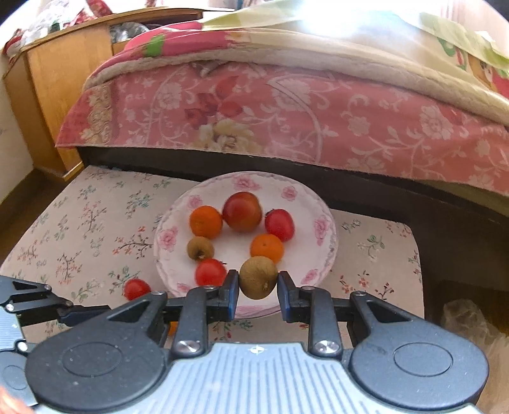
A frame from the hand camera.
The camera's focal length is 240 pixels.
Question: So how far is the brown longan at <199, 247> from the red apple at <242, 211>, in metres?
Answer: About 0.057 metres.

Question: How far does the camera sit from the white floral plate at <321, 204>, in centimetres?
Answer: About 24.5 centimetres.

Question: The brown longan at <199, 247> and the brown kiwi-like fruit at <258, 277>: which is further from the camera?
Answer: The brown longan.

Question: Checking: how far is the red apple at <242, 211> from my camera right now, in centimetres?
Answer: About 24.0 centimetres.

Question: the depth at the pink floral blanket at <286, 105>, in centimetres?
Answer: About 23.7 centimetres.

